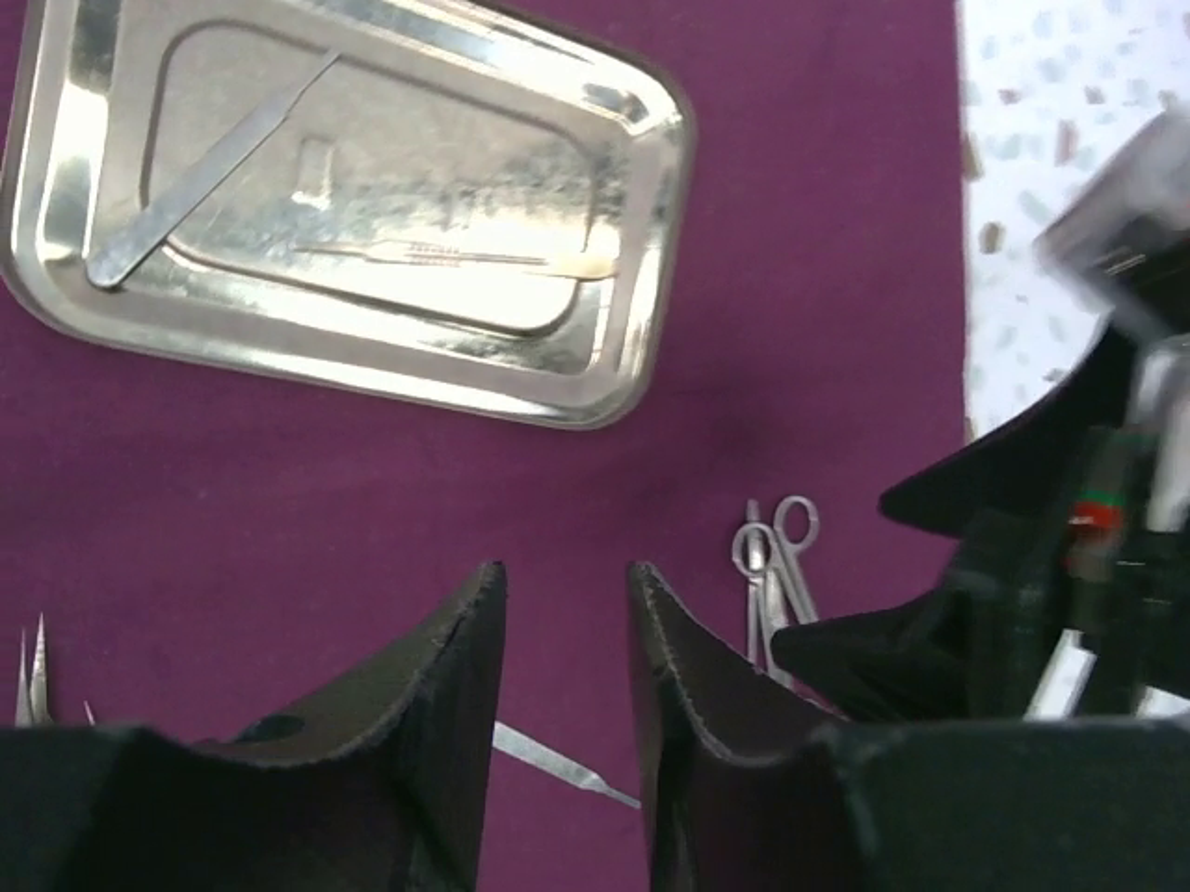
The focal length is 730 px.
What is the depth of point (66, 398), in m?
0.263
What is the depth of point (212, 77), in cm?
26.9
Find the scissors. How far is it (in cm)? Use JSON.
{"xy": [783, 549], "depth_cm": 37.5}
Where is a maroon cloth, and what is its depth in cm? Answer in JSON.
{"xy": [220, 537], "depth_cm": 28.5}
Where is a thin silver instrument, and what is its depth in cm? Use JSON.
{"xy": [138, 240], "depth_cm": 26.5}
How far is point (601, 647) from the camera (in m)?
0.347
